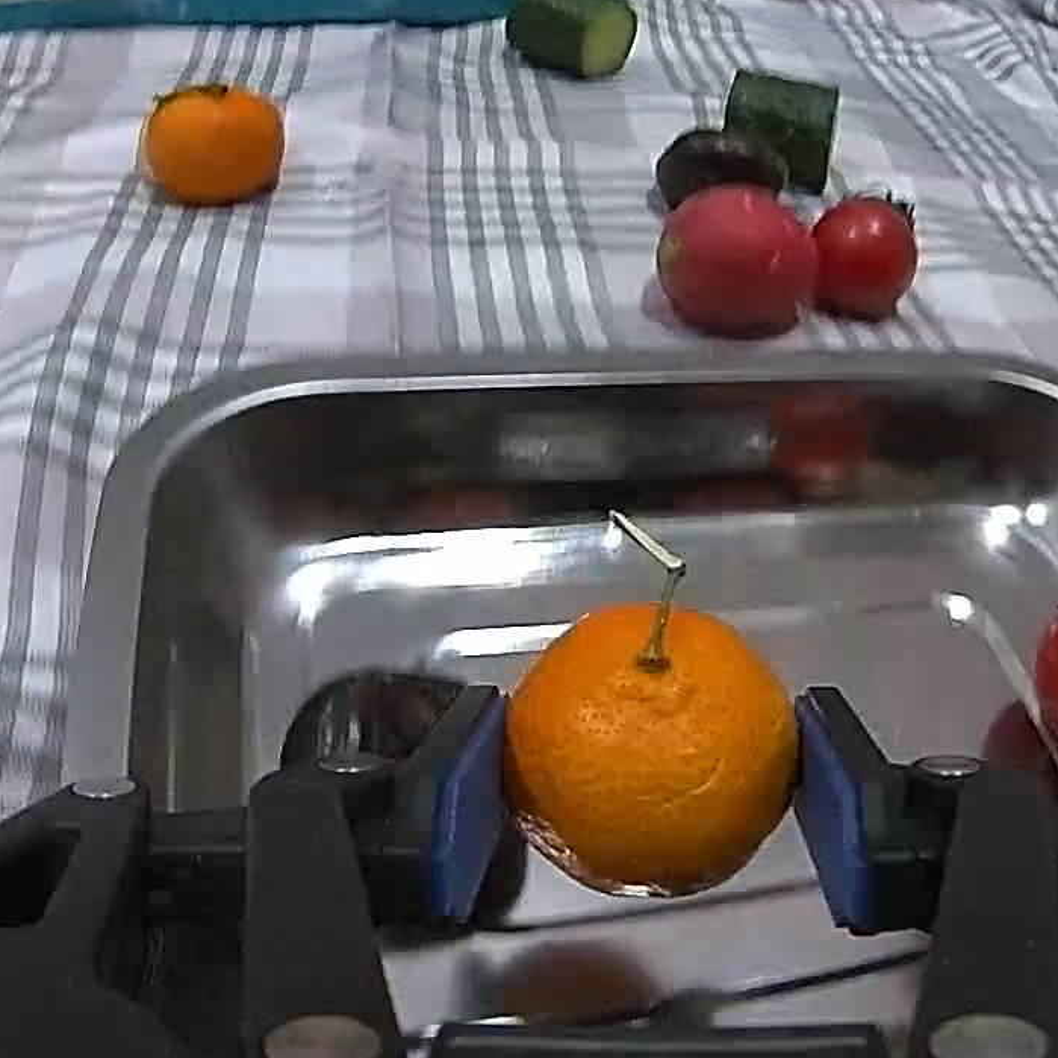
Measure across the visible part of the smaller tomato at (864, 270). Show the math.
Actual size ≈ 3.6 cm
Opposite edges: (864, 196), (864, 321)
Size in the image = 321 - 196 = 125 px
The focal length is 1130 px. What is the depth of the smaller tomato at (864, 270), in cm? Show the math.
Distance from the camera = focal length * actual size / size in the image = 1130 * 3.6 / 125 = 32.5 cm
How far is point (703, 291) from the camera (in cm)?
29.2
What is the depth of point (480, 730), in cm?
13.0
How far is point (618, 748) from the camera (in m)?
0.13
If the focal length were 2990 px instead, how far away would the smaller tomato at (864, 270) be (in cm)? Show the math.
Distance from the camera = focal length * actual size / size in the image = 2990 * 3.6 / 125 = 86.1 cm
